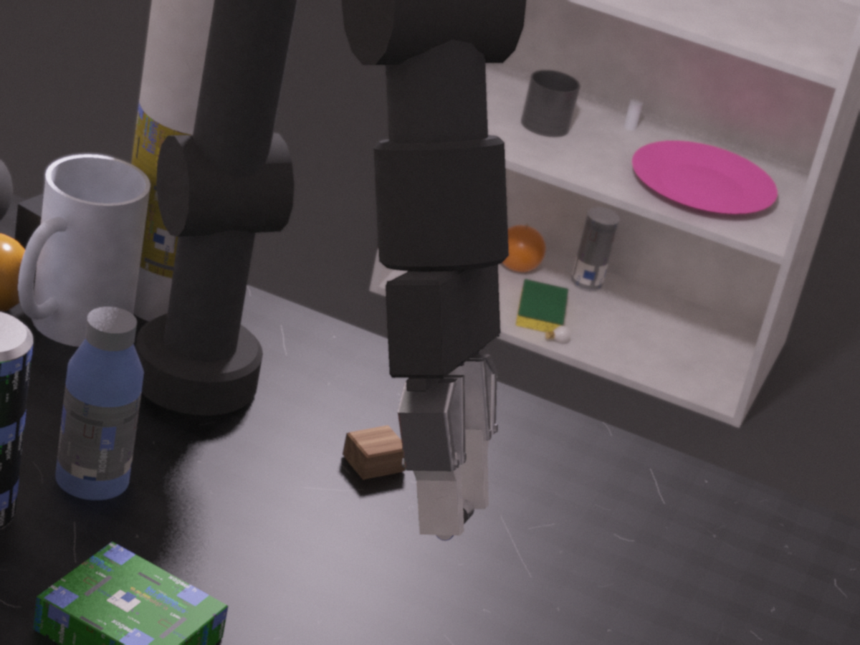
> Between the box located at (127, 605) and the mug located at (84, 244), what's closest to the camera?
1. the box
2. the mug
1
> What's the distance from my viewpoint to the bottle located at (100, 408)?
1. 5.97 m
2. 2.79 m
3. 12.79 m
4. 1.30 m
4
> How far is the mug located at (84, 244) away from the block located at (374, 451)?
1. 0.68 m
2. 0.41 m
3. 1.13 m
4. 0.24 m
4
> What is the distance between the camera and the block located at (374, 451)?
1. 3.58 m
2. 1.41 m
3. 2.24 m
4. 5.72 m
2
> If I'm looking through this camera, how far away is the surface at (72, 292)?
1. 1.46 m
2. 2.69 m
1
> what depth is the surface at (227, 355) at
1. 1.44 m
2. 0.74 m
1
